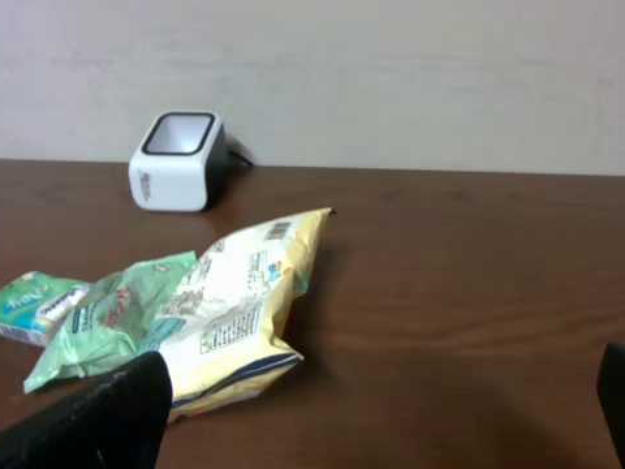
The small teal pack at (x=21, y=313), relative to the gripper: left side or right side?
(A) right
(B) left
B
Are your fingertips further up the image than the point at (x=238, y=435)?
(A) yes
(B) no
A
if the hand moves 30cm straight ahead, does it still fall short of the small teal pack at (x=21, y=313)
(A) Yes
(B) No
B
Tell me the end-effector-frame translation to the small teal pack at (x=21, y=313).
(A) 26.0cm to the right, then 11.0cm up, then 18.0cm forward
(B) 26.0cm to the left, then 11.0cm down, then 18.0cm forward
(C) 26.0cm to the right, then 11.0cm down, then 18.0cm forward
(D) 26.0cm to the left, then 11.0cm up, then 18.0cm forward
B
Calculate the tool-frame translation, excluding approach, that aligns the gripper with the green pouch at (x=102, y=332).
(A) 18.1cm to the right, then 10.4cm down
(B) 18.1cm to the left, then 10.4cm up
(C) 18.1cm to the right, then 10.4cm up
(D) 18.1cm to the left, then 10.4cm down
D
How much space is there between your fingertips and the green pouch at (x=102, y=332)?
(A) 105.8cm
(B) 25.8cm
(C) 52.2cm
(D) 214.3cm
B
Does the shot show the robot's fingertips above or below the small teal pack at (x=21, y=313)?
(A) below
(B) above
A
